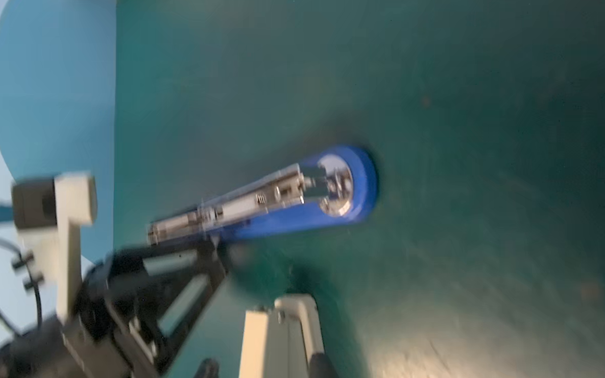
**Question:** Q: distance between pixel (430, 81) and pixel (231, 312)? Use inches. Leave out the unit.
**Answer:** 9

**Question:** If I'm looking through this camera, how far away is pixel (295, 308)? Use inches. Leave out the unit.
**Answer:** 8

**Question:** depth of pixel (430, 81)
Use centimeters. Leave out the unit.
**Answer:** 15

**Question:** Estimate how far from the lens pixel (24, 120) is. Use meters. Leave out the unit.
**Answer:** 0.56

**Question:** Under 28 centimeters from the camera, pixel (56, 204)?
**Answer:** Yes.

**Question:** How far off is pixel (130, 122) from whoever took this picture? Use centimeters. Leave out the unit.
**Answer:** 52

